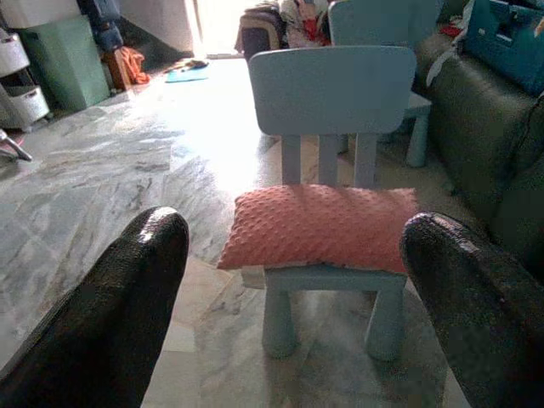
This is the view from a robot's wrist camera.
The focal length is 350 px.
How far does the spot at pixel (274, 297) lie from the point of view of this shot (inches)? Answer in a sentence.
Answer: Relative to the camera, the spot at pixel (274, 297) sits at a depth of 30.4 in.
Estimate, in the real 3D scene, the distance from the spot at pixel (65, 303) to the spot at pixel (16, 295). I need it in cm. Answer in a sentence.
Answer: The distance separating the spot at pixel (65, 303) and the spot at pixel (16, 295) is roughly 133.3 cm.
